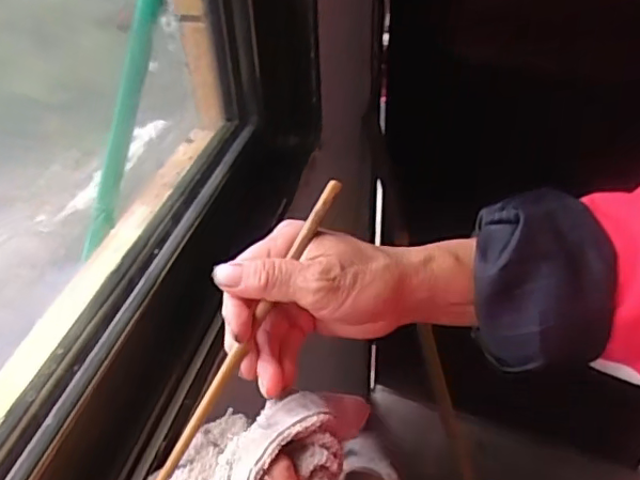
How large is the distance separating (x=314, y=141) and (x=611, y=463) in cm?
111.0

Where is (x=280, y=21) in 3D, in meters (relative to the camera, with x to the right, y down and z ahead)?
(-0.037, -0.205, 0.560)

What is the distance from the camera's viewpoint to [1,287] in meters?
2.090

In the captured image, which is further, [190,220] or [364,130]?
[364,130]

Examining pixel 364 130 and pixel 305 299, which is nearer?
pixel 305 299

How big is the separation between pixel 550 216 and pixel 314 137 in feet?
1.022

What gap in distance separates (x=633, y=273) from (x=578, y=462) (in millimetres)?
1184

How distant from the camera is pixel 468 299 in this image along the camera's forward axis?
1.159 ft

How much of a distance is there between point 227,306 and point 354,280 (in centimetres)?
7.0

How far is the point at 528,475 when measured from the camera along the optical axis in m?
1.373

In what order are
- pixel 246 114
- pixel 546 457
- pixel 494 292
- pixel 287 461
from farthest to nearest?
1. pixel 546 457
2. pixel 246 114
3. pixel 494 292
4. pixel 287 461

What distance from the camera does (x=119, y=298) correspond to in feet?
1.208

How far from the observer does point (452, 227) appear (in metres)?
1.120

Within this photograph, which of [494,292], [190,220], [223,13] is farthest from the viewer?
[223,13]

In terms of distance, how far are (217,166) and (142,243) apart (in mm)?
97

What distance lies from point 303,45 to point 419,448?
109.9 cm

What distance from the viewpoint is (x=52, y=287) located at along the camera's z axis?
2.149 meters

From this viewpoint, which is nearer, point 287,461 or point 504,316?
point 287,461

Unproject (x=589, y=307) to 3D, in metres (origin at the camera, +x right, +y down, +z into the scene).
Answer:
(0.150, 0.038, 0.345)

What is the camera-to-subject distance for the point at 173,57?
589mm

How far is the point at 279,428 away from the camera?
30.0 cm

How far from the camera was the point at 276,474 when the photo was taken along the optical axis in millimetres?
284

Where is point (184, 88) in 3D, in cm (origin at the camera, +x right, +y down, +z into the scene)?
(-14.1, -15.8, 61.5)
